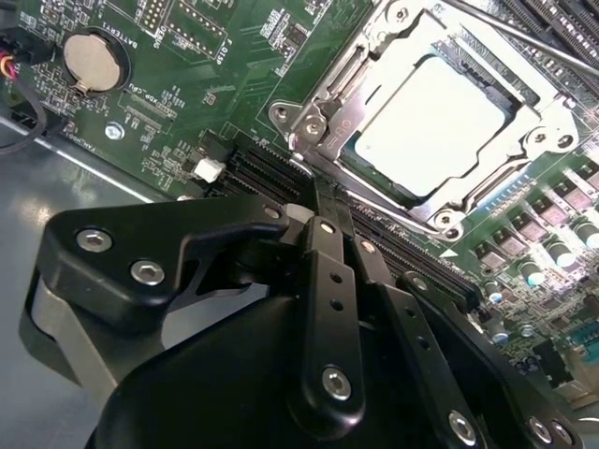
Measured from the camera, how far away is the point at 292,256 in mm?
113

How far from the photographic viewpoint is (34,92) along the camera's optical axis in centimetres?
13.3

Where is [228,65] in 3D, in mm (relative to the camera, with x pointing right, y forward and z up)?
(-25, 134, 57)

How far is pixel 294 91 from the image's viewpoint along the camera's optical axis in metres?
0.138

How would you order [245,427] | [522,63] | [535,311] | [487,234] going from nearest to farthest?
[245,427], [522,63], [487,234], [535,311]

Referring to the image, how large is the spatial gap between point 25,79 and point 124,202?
5.8 centimetres

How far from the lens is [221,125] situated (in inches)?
5.81

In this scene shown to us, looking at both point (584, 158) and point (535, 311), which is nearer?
point (584, 158)

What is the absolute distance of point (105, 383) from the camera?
0.062 metres

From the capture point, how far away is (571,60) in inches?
4.80

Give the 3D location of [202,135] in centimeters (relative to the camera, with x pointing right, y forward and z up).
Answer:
(-3.9, 15.1, 3.6)

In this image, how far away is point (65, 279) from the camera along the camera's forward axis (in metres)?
0.066

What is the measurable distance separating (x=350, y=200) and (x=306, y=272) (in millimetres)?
75

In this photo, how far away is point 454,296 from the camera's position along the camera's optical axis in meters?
0.186

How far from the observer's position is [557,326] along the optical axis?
0.654ft

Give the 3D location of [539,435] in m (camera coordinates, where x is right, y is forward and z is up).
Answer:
(0.049, 0.075, -0.044)

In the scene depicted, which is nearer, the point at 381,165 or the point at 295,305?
the point at 295,305

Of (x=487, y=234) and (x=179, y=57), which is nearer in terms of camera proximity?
(x=179, y=57)

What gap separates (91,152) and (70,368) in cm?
11.1

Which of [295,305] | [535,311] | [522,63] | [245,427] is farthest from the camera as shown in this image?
[535,311]

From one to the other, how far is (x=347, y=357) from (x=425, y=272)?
12.4cm

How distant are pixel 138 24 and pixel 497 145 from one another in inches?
5.35
